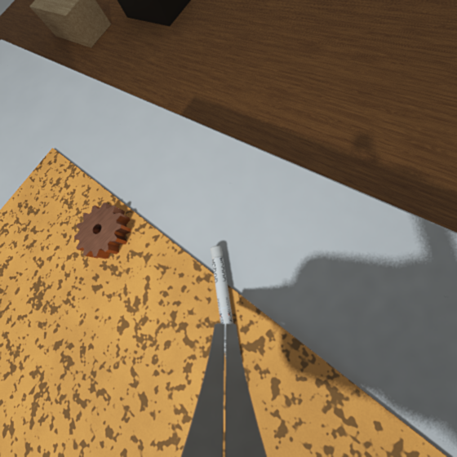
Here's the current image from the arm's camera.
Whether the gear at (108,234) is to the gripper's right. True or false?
False.

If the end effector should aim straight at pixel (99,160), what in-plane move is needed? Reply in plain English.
About 5 inches to the left and 4 inches up.

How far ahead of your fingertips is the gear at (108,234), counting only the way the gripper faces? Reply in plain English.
3 inches.

